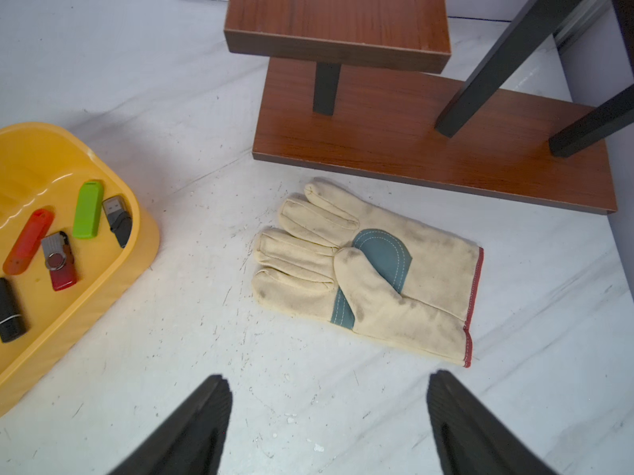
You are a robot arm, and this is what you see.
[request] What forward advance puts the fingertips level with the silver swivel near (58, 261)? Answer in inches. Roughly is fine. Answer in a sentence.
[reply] The axial distance from the jaws to the silver swivel near (58, 261) is 6 in.
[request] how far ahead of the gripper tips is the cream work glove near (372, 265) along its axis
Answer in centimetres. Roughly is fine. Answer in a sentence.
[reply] The cream work glove near (372, 265) lies ahead of the gripper tips, along the gripper axis, by 19 cm.
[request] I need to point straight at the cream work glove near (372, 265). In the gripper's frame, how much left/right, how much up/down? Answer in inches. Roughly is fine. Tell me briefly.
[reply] Go 2 in right and 3 in down.
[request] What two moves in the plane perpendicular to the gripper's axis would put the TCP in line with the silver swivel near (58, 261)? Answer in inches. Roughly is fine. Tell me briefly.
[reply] It's 10 in left and 2 in down.
